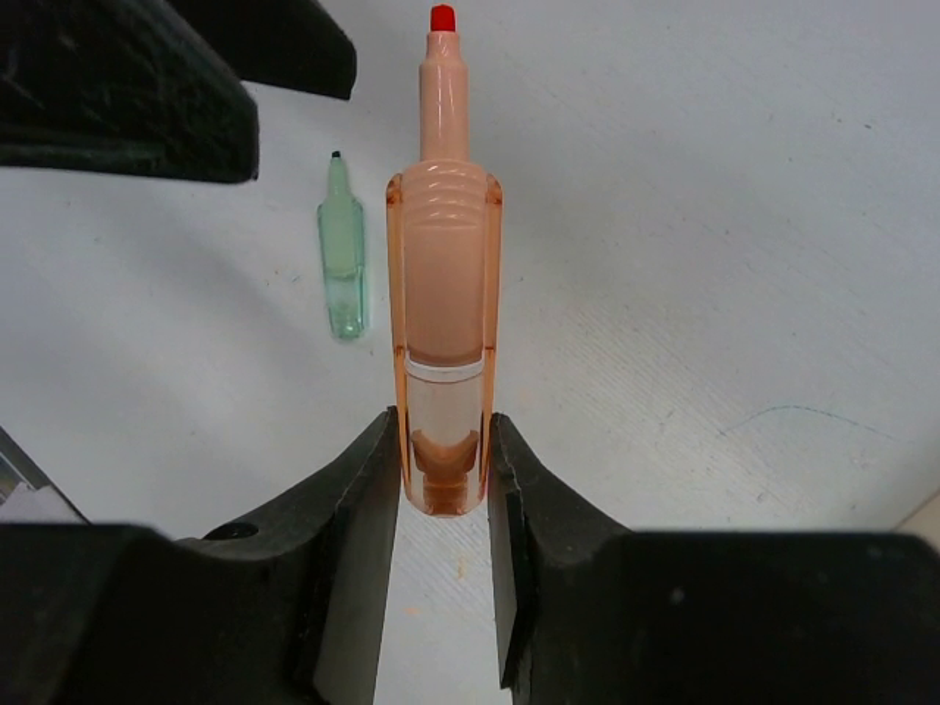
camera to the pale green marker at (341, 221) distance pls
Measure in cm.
about 34.2 cm
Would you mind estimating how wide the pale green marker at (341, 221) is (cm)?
about 2.5 cm
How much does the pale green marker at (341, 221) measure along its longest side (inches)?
about 4.6 in
